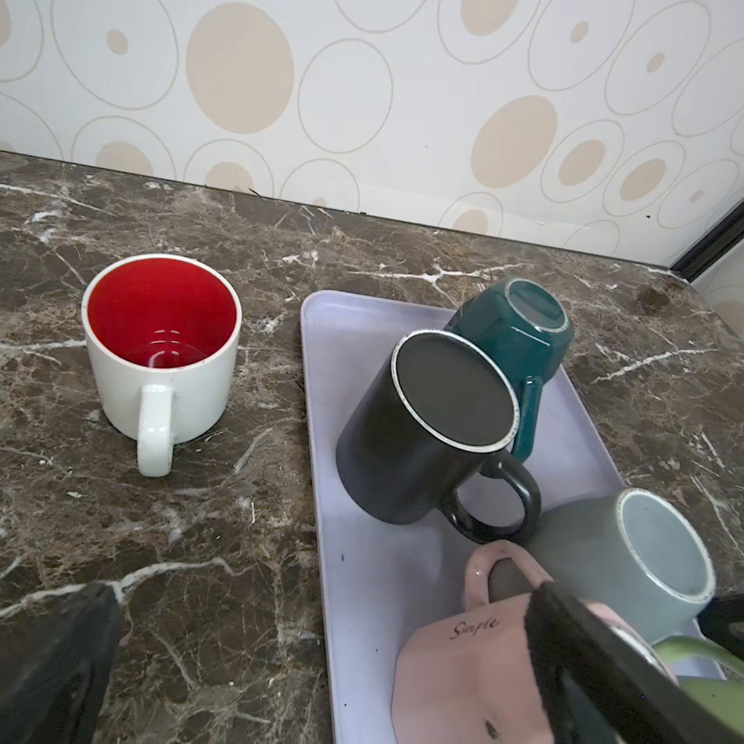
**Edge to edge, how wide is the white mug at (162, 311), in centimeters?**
7.9 cm wide.

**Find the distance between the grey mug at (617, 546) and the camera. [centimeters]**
The grey mug at (617, 546) sits about 20.0 cm away.

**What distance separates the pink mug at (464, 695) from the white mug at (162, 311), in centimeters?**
25.7 cm

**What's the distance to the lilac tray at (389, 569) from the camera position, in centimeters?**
About 26.4 cm.

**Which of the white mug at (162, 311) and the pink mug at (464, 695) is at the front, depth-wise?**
Pretty sure it's the pink mug.

